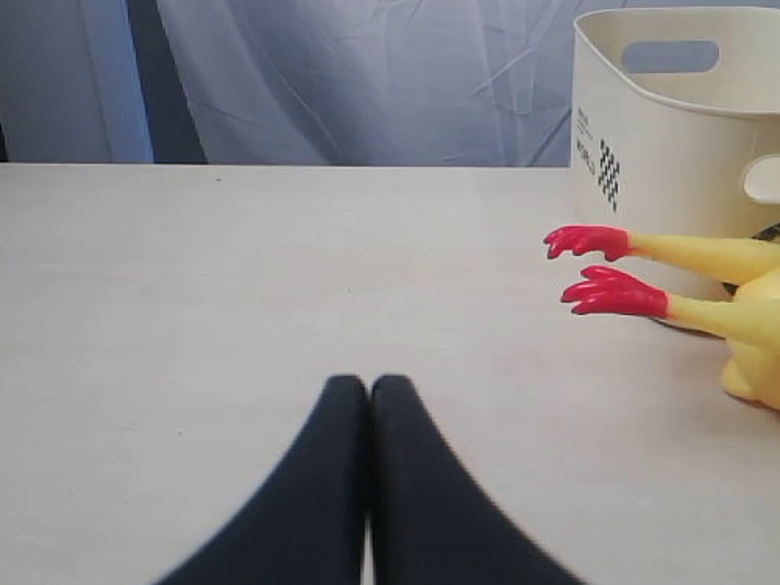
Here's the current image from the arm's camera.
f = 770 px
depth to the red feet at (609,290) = 14 in
